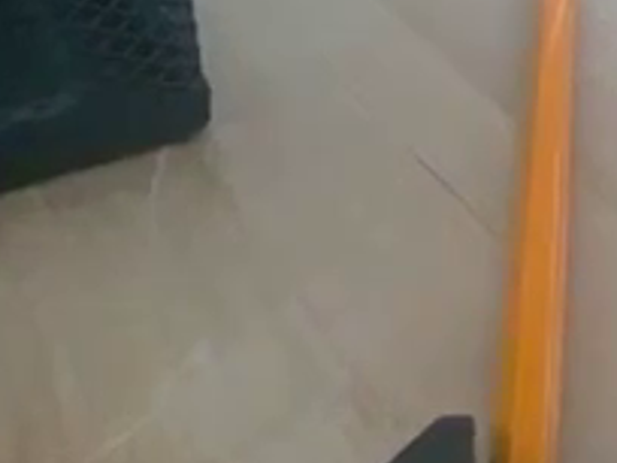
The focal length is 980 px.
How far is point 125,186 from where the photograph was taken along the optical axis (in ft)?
0.48

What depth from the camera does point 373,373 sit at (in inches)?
4.66

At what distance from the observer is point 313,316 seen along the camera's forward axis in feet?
0.41

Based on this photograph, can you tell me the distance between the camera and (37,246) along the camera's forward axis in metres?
0.14

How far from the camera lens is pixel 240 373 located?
0.12 meters

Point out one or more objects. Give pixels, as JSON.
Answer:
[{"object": "pencil", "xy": [527, 304]}]

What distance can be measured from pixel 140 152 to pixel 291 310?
0.04 m

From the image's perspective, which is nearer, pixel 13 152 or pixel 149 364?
pixel 149 364

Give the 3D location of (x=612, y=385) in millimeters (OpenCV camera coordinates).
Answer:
(35, 18, 109)

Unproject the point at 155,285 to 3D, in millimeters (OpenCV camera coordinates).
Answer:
(-19, 7, 133)

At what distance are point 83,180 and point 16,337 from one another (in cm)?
3.0

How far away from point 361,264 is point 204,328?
2.2cm

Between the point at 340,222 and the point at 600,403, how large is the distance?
4.7cm

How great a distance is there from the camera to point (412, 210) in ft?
0.45

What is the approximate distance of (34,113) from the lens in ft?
0.48

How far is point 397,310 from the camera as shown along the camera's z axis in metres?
0.12
